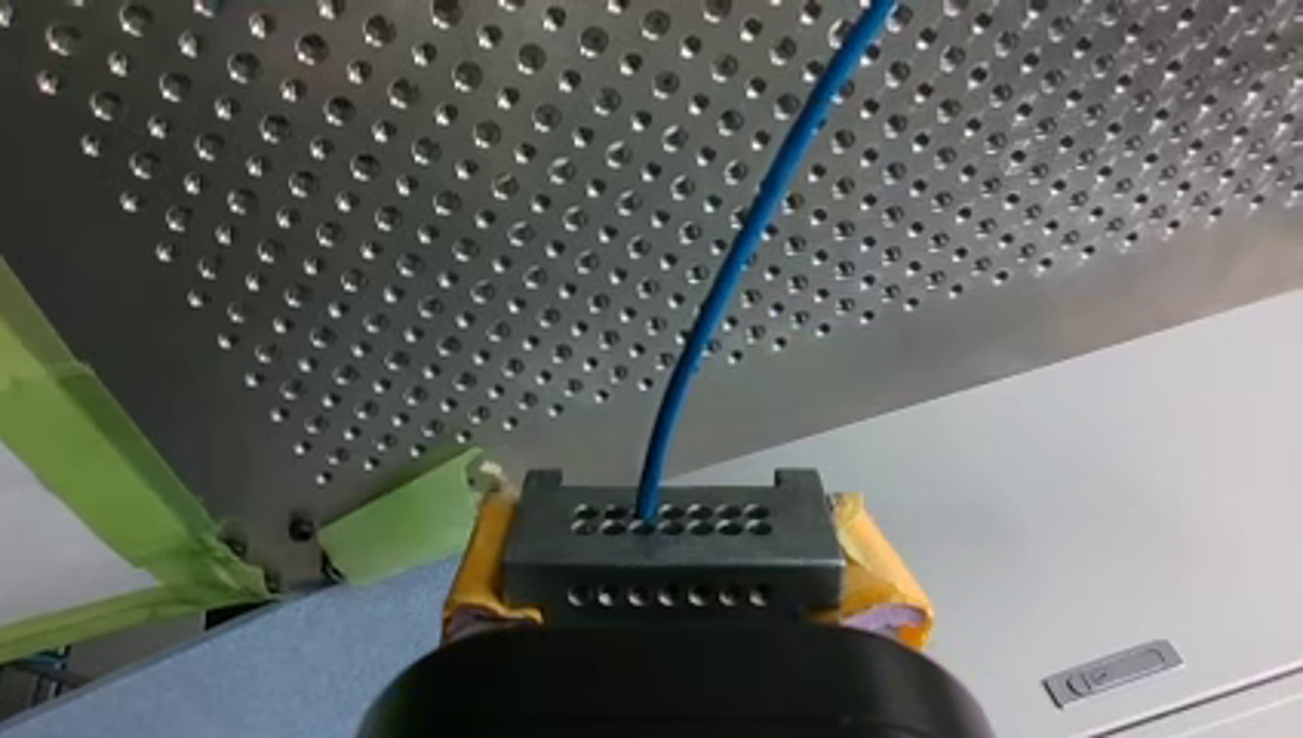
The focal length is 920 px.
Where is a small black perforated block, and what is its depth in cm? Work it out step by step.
Pixel: (736, 555)
Endpoints: (508, 547), (837, 547)
Apparent span = 837 - 508 = 329 px
Physical span: about 4.0 cm
Depth = focal length * physical span / apparent span = 920 * 4.0 / 329 = 11.2 cm
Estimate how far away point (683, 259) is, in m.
0.354
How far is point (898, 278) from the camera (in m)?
0.387
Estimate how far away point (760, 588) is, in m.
0.110
